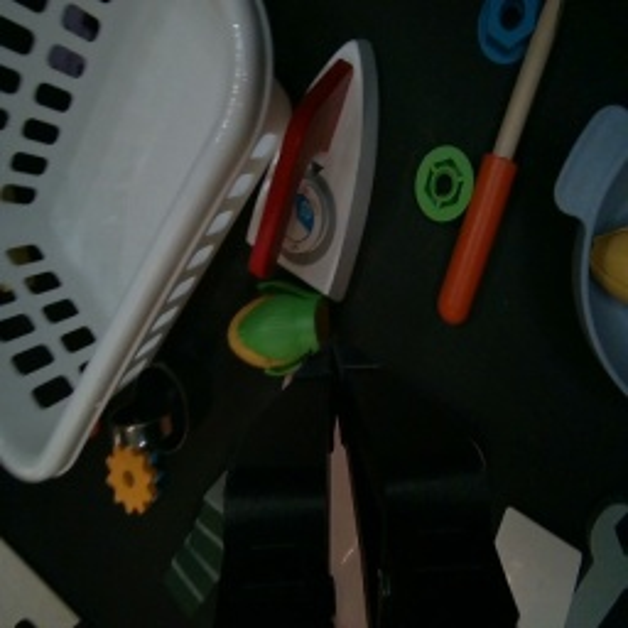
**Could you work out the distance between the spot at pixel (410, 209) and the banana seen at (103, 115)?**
No banana in view, so I can't say.

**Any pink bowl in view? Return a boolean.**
false

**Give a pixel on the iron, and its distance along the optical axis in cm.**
(315, 177), 25.2 cm

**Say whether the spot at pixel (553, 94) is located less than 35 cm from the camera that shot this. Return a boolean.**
true

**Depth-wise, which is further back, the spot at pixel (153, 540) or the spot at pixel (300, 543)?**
the spot at pixel (153, 540)

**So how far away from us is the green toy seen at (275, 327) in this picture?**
26.6 cm

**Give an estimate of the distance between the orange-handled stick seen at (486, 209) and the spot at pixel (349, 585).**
23.4 cm

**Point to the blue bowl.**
(602, 185)

